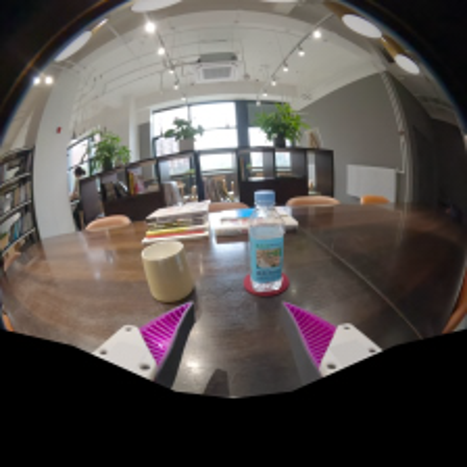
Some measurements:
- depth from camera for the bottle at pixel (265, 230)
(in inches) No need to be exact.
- 11 in
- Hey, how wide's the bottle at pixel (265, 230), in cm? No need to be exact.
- 5 cm
